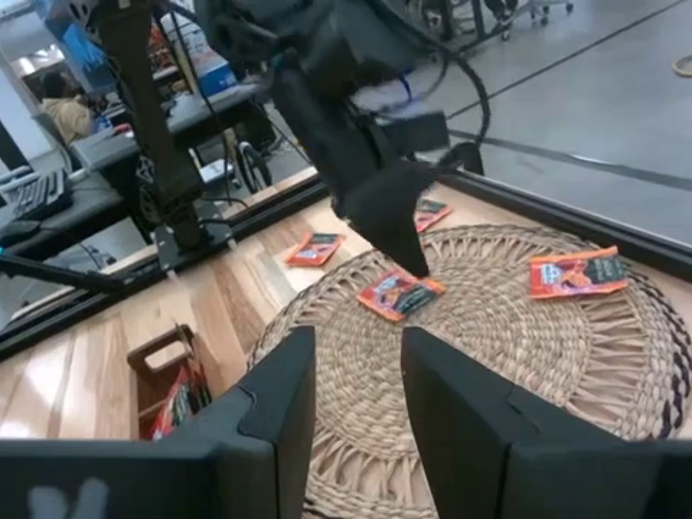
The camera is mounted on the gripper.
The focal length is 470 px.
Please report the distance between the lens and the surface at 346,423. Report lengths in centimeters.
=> Estimated at 38.6 cm.
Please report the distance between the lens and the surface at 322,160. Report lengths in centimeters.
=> Estimated at 38.5 cm.
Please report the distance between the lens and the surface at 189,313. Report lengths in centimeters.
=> Estimated at 61.9 cm.
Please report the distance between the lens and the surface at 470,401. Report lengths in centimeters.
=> Estimated at 7.1 cm.
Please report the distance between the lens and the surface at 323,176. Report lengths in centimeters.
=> Estimated at 39.5 cm.
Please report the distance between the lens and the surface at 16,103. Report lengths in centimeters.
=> Estimated at 406.6 cm.
